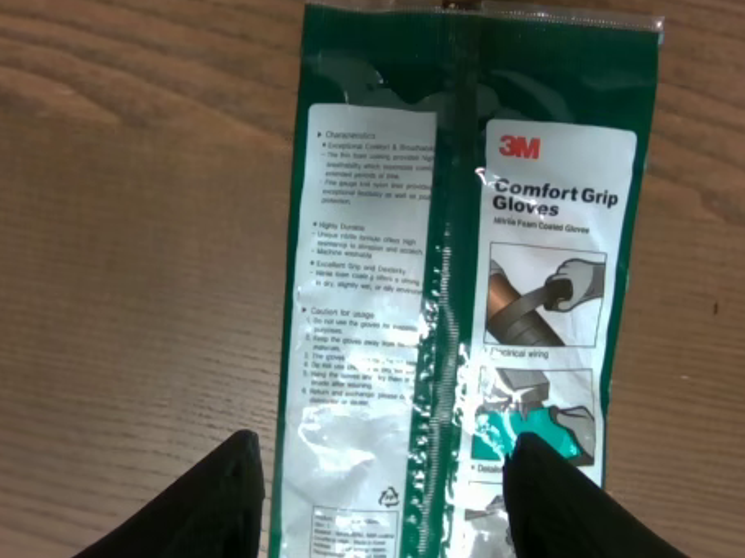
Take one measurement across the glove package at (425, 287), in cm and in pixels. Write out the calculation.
Physical size ≈ 13.3 cm
Edges: (289, 277), (621, 302)
Size in the image = sqrt((621 - 289)^2 + (302 - 277)^2) = 333 px
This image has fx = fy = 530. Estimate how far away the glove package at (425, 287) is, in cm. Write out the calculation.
Depth = focal length * physical size / size in the image = 530 * 13.3 / 333 = 21.2 cm
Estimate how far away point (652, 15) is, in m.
0.214
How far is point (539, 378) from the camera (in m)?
0.206
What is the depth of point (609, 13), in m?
0.214
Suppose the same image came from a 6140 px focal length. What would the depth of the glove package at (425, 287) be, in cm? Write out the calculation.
Depth = focal length * physical size / size in the image = 6140 * 13.3 / 333 = 245.2 cm
